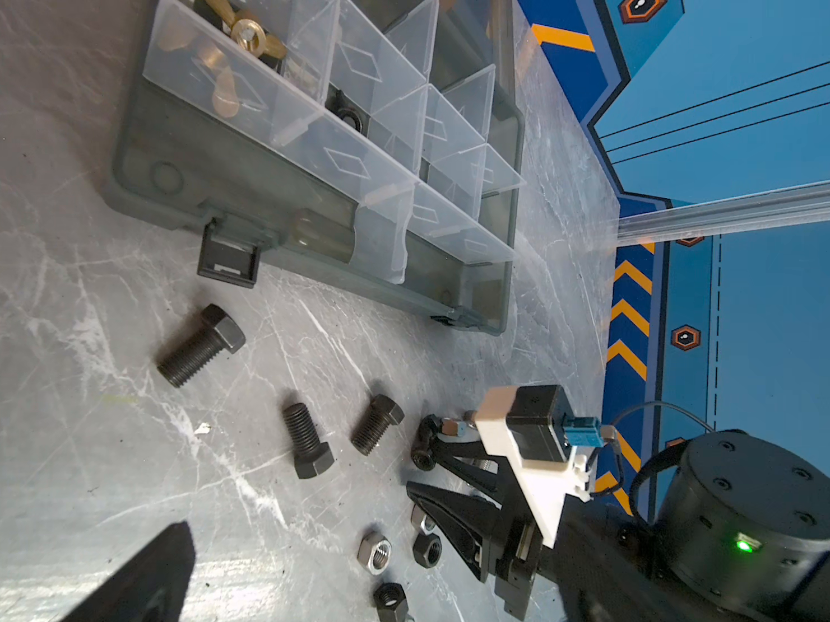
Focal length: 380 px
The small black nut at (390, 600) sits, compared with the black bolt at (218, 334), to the right in the photo.
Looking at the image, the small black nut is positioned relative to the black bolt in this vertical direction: down.
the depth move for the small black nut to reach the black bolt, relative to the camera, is closer
